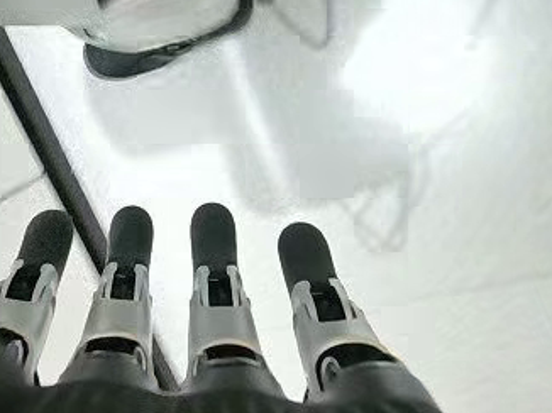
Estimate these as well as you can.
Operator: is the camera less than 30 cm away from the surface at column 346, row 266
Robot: no
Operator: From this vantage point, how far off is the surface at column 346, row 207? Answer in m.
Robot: 0.493 m from the camera.
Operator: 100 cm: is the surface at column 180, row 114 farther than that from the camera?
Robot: no
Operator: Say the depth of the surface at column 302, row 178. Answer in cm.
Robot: The surface at column 302, row 178 sits about 49.0 cm away.
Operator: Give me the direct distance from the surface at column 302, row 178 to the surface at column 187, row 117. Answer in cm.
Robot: That's roughly 12.3 cm.
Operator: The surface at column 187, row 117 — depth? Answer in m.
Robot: Somewhere near 0.487 m.
